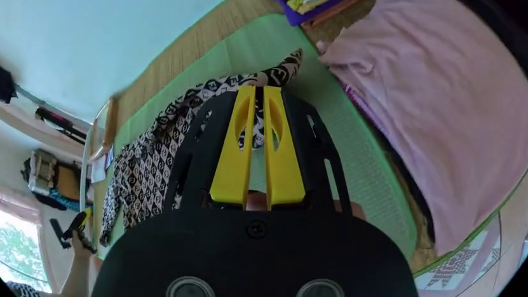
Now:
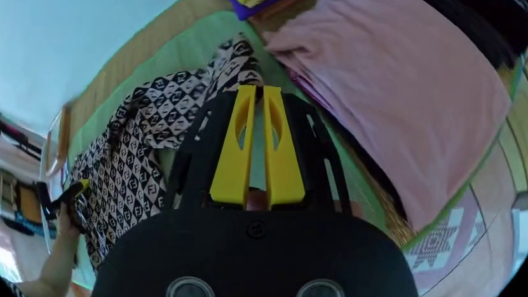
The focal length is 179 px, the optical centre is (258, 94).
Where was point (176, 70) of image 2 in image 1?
[229, 73]
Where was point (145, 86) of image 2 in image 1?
[198, 88]
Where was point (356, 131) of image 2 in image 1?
[404, 153]
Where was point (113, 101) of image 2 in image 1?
[163, 97]
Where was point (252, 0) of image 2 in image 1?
[304, 6]
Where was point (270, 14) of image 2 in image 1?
[323, 20]
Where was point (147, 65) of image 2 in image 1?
[197, 65]
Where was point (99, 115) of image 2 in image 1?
[148, 109]
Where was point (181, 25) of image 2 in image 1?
[230, 27]
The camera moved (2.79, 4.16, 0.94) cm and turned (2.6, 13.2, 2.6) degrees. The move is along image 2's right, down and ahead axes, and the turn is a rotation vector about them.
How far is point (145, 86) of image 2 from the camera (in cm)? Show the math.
Same point in image 1: (198, 88)
Lens distortion: too large to triangulate
Depth by eye ≈ 53.6 cm
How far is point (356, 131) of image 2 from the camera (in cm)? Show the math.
Same point in image 1: (404, 153)
Lens distortion: too large to triangulate
Depth by eye ≈ 28.2 cm
